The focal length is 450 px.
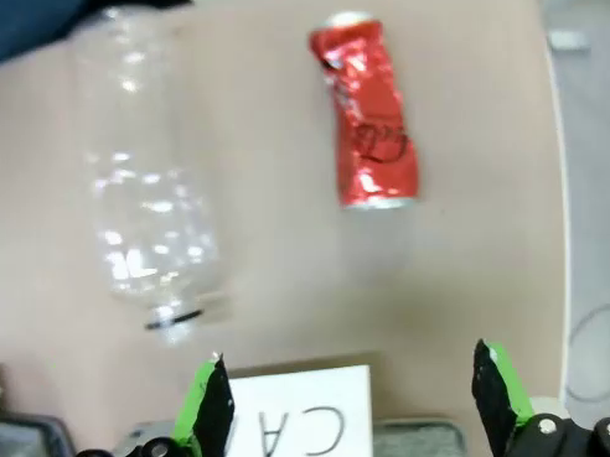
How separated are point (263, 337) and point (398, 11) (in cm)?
26.6

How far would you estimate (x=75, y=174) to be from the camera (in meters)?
0.344

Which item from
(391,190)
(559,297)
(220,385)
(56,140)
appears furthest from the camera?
(56,140)

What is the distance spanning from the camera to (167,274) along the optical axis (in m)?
0.332

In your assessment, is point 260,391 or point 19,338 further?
point 19,338

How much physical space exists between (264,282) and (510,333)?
18.6cm

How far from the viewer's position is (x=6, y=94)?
13.96 inches

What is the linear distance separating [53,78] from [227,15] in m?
0.167

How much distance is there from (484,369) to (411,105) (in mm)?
228

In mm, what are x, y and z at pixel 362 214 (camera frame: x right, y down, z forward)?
(40, -10, 316)

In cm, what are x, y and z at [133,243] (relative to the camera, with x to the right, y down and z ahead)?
(-13.5, 1.0, 33.8)

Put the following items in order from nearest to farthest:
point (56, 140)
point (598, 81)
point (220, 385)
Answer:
point (220, 385)
point (56, 140)
point (598, 81)

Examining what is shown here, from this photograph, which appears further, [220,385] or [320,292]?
[320,292]

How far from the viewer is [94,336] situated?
343mm

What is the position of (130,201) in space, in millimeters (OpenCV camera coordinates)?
(-137, -22, 337)

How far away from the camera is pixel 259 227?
1.067 ft

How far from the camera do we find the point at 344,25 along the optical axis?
10.71 inches

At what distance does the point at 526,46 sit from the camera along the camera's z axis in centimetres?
30.1

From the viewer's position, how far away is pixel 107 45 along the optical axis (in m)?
0.334

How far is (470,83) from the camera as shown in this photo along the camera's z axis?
0.307 m

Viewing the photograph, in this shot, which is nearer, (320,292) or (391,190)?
(391,190)

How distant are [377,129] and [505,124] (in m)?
0.106

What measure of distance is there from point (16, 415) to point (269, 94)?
0.384 m
